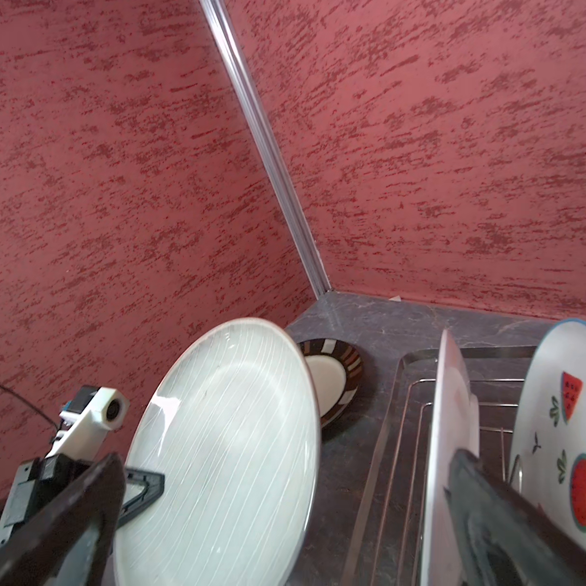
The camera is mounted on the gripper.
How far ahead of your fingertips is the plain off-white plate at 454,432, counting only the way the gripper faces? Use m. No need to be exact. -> Approx. 0.07 m.
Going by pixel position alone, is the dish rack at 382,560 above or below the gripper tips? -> The dish rack at 382,560 appears below the gripper tips in the camera image.
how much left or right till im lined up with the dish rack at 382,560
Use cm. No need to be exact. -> For the dish rack at 382,560: 10 cm right.
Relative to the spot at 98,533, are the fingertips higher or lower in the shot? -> The fingertips are higher in the shot.
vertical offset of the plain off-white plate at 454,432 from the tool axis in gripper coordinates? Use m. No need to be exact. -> Move 0.07 m down.
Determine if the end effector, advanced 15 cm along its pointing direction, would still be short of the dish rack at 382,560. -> nope
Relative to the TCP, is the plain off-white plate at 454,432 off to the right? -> yep
